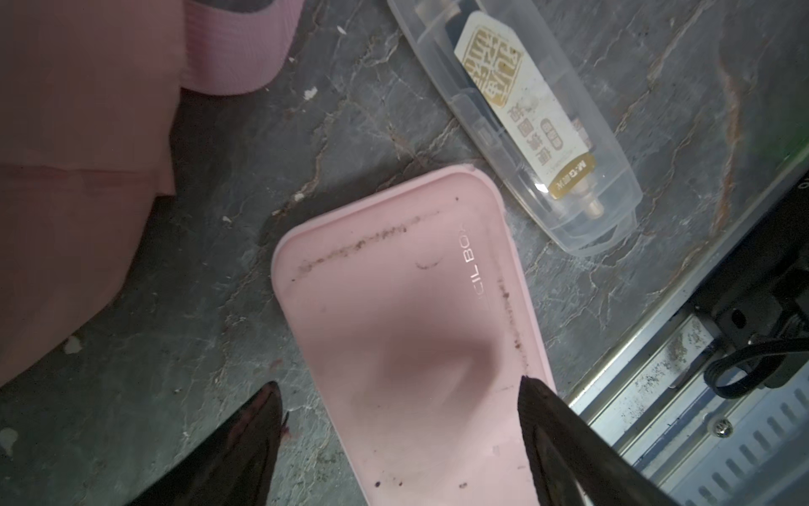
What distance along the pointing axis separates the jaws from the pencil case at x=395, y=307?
2.6 centimetres.
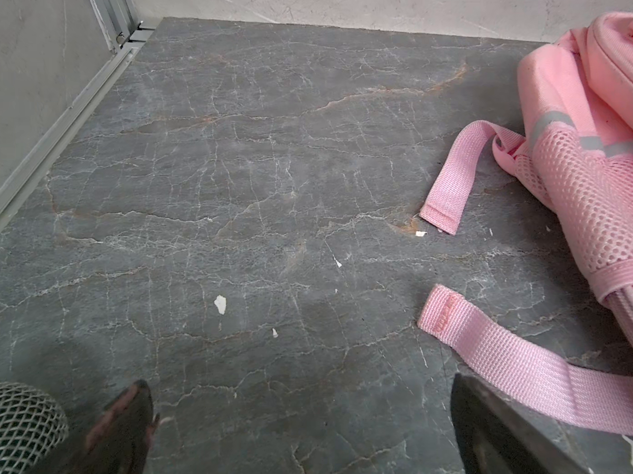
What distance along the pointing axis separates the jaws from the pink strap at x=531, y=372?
3.1 centimetres.
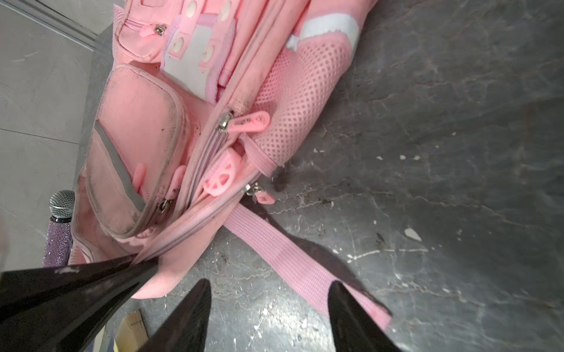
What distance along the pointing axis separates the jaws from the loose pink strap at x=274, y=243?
6.9 centimetres.
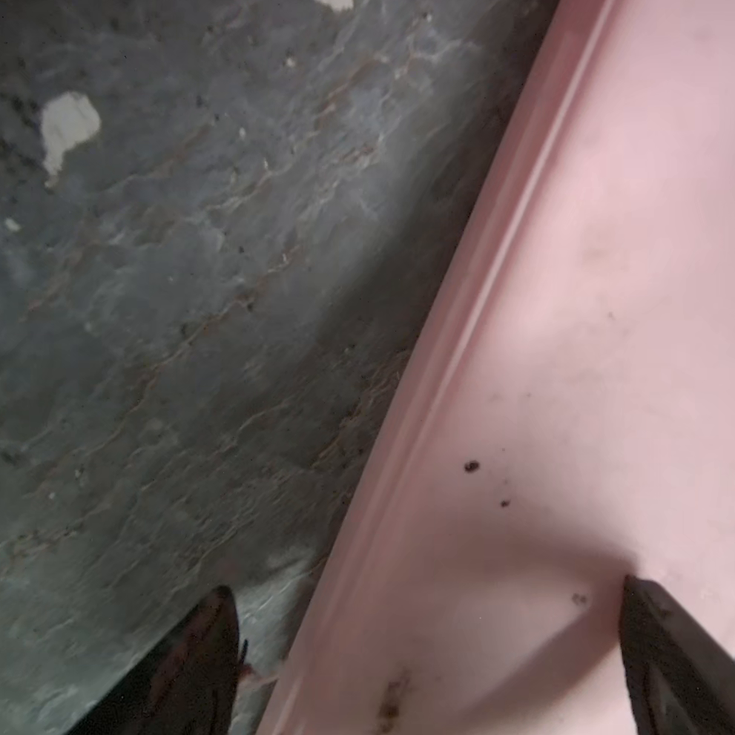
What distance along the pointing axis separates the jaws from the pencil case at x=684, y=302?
1.4 centimetres.
